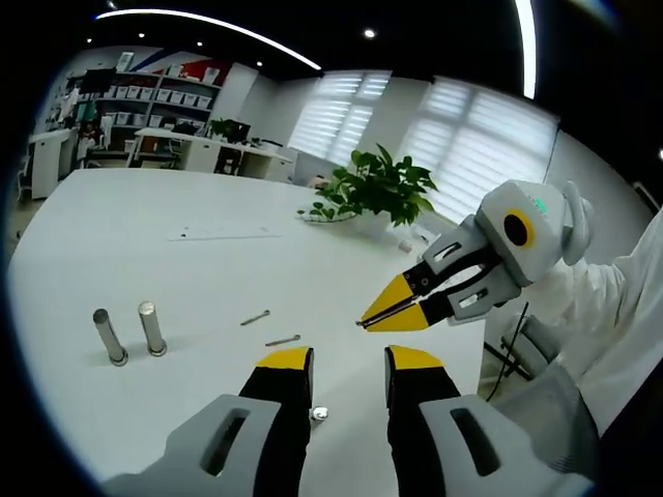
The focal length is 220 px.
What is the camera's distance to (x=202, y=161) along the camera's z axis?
2.105 metres

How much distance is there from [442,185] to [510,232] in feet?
7.956

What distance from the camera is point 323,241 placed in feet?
2.072

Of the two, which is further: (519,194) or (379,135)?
(379,135)

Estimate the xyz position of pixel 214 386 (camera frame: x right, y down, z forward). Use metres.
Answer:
(-0.133, 0.137, 0.163)

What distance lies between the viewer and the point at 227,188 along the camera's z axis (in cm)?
71.2

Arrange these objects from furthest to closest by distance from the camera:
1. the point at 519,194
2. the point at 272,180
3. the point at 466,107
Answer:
1. the point at 272,180
2. the point at 466,107
3. the point at 519,194

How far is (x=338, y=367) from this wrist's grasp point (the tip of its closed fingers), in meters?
0.174

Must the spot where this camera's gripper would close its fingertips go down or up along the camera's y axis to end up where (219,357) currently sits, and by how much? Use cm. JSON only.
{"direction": "down", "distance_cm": 6.0}

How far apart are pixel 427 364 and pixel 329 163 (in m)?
1.849

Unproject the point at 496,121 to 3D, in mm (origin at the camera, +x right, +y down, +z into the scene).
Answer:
(1723, -1488, 1706)

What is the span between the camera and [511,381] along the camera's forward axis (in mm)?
1351

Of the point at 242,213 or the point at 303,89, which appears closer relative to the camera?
the point at 242,213

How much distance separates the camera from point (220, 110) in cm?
350.8

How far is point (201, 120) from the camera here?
10.860 ft

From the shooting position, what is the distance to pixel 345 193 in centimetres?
80.6

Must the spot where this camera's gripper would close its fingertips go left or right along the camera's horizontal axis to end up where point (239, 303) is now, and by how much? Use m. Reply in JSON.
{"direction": "left", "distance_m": 0.157}

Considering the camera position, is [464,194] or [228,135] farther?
[228,135]

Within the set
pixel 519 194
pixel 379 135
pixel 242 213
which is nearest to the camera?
pixel 519 194

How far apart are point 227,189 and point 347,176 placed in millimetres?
450

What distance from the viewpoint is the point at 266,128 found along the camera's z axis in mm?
4297

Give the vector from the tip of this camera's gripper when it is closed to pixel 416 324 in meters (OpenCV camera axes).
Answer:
(0.050, -0.004, 0.036)

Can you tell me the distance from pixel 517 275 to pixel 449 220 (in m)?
2.314

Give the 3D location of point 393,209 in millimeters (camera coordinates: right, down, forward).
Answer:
(172, -154, 764)

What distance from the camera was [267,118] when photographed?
4.311 m

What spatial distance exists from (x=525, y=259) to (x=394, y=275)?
51.5 cm

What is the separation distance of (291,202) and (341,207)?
0.793ft
